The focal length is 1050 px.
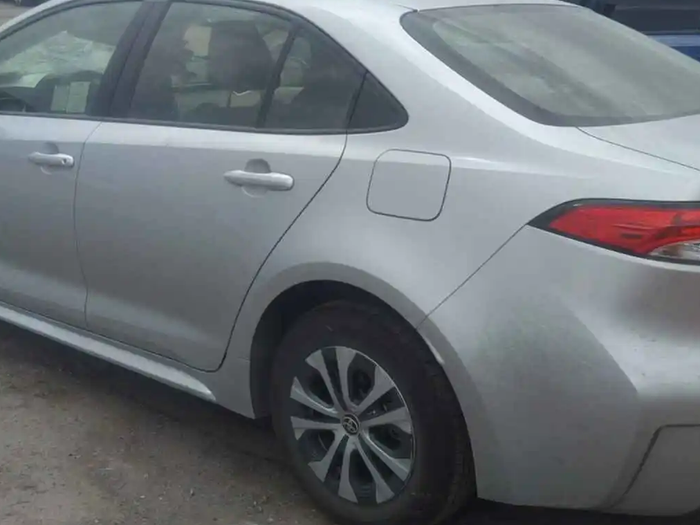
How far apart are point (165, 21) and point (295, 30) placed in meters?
0.60

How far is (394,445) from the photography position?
2.94 m

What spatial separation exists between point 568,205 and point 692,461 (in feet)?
2.23

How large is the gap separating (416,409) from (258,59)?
4.15ft

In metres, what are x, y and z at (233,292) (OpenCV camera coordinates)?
(-0.36, 0.09, 3.23)

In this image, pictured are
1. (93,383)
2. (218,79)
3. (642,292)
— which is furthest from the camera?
(93,383)

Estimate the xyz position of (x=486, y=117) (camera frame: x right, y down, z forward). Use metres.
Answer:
(0.36, -0.38, 2.76)

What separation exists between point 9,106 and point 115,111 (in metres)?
0.70

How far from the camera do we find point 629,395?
2469 millimetres

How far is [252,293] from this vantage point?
3164mm

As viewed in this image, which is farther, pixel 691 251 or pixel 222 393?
pixel 222 393

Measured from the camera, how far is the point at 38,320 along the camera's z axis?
404cm

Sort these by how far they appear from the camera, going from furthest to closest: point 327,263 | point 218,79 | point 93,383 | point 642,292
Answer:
point 93,383, point 218,79, point 327,263, point 642,292

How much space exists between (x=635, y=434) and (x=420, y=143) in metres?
0.93

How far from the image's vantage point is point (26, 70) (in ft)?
13.5

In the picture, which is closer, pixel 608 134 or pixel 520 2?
pixel 608 134

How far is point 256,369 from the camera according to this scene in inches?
129

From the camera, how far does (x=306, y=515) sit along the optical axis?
3.25 m

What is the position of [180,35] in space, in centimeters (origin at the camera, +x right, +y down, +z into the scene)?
(-58, -78, 358)

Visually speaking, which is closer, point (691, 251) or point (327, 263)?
point (691, 251)

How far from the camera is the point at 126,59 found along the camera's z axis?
3.69 meters

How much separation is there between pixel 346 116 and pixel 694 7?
430 centimetres

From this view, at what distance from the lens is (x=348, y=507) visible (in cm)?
308
